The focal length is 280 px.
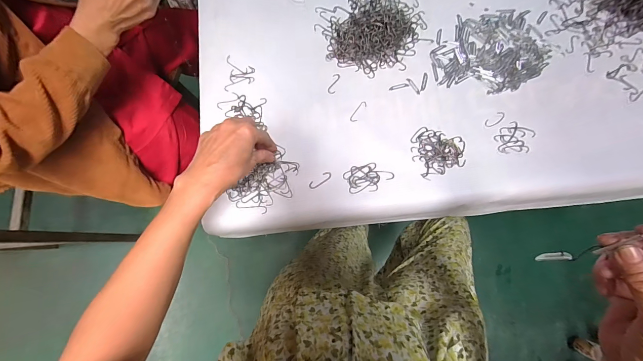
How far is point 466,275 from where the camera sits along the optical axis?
553 mm

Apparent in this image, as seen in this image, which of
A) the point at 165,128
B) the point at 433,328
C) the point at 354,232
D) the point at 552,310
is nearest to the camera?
the point at 433,328

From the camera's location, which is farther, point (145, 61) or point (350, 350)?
point (145, 61)

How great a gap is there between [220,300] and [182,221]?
1.046 metres

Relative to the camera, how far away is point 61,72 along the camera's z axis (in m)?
0.374

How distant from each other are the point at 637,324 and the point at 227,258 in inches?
46.92

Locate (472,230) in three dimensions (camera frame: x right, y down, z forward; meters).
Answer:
(0.673, 0.222, 1.264)

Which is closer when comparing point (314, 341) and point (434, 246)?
point (314, 341)

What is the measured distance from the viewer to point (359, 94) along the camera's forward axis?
0.465m

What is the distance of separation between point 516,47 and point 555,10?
111mm

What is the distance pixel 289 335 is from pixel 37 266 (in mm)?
1913

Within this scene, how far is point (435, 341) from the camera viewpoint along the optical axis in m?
0.386

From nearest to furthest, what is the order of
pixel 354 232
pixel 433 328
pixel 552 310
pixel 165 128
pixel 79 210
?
1. pixel 433 328
2. pixel 165 128
3. pixel 354 232
4. pixel 552 310
5. pixel 79 210

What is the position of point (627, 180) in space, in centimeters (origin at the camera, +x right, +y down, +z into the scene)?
(49.0, 0.0, 45.5)

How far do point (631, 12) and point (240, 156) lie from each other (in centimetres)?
67.8

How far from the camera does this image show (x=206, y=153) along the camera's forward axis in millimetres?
322

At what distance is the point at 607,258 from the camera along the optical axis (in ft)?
0.692

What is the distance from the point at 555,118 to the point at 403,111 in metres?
0.234

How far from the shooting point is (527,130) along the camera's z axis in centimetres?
44.5

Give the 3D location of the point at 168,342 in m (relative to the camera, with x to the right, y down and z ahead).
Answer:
(-0.590, 0.623, 1.093)

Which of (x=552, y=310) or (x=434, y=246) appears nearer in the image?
(x=434, y=246)

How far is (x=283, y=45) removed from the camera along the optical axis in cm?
48.9

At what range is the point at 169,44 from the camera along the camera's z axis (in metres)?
0.637
